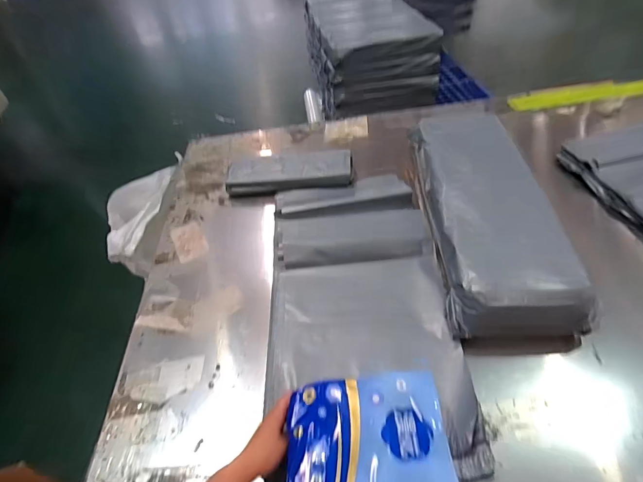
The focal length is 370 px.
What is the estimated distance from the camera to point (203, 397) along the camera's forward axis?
0.660 meters

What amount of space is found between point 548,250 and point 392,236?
1.009ft

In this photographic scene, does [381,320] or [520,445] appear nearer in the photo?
[520,445]

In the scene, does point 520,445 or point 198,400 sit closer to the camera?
point 520,445

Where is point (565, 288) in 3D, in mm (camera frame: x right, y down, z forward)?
(402, 78, 606)

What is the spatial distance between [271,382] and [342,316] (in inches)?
7.11

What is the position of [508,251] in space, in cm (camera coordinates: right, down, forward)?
(34.7, 2.0, 68.4)

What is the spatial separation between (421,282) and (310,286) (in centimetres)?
23.0

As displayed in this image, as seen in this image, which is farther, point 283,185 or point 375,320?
point 283,185

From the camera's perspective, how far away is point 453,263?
69.5cm

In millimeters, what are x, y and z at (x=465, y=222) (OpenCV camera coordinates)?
(290, -38, 742)

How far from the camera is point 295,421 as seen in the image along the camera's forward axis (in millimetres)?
502

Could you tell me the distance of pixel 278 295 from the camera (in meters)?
0.780

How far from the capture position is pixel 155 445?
613 mm

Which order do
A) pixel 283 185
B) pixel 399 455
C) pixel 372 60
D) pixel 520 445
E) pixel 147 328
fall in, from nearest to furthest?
pixel 399 455, pixel 520 445, pixel 147 328, pixel 283 185, pixel 372 60

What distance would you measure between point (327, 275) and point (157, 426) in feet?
1.369

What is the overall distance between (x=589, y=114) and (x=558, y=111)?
95mm

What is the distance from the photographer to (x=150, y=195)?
4.266 ft

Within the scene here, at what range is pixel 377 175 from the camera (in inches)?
41.01

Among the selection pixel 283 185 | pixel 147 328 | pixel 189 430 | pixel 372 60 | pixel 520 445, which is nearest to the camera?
pixel 520 445

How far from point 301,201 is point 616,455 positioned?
776mm

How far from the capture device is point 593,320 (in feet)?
2.018

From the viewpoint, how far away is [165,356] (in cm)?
72.5
